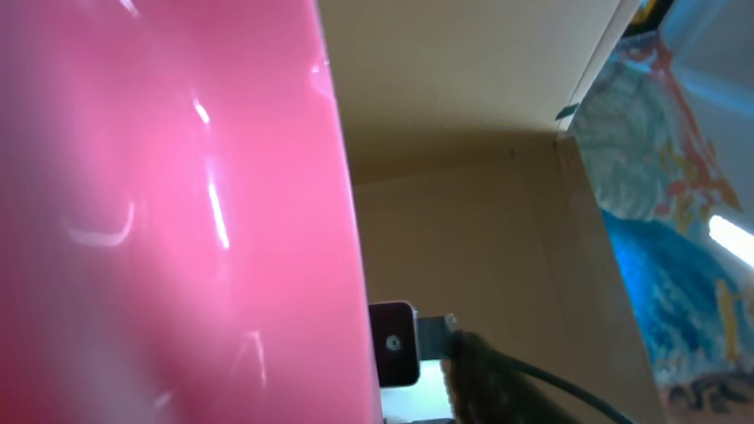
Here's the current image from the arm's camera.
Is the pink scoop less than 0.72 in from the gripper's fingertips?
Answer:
No
